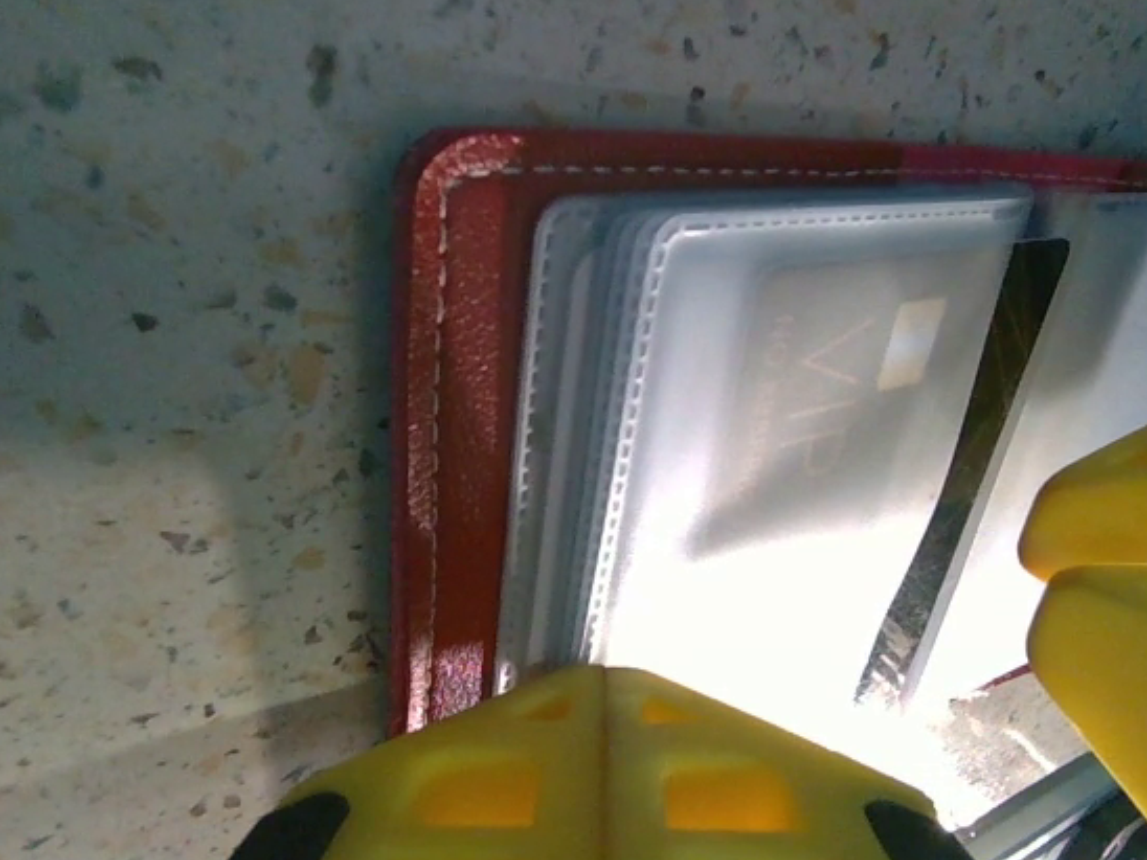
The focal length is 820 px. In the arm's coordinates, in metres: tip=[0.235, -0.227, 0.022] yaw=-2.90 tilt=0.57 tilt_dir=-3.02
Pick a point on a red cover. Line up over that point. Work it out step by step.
Red cover: pixel (474, 193)
Spot straight below the gripper: (547, 638)
Error right in the image ≈ -0.008 m
Error up in the image ≈ 0.059 m
Image right, in the arm's axes = (cos(yaw), sin(yaw)) = (cos(-2.90), sin(-2.90)) = (-0.971, -0.239)
Image up, in the arm's axes = (-sin(yaw), cos(yaw)) = (0.239, -0.971)
Move = error right × image right + error up × image up = -0.008 × (-0.971, -0.239) + 0.059 × (0.239, -0.971) = (0.022, -0.055) m
New position = tip + move = (0.235, -0.227) + (0.022, -0.055) = (0.257, -0.282) m
Distance to move = √(0.022² + (-0.055)²) = 0.059 m
Already lined up (within 0.02 m)? 0.059 ≥ 0.02, so no
